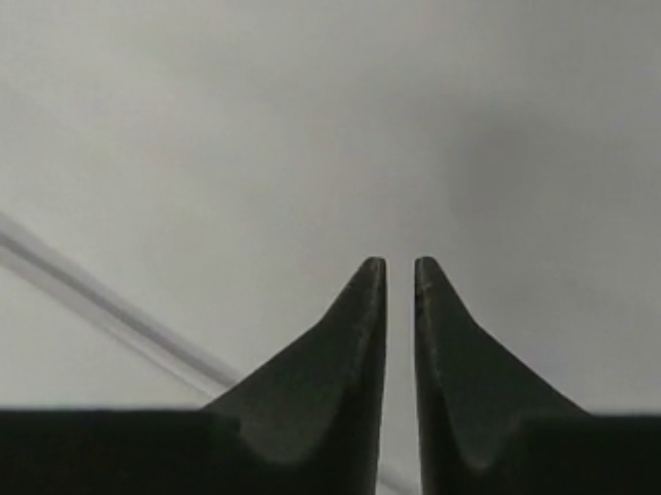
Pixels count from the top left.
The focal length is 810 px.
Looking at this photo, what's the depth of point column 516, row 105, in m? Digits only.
0.171
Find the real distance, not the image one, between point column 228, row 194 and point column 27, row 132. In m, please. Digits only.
0.055
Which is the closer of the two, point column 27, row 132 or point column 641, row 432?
point column 641, row 432
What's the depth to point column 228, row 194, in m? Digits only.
0.198
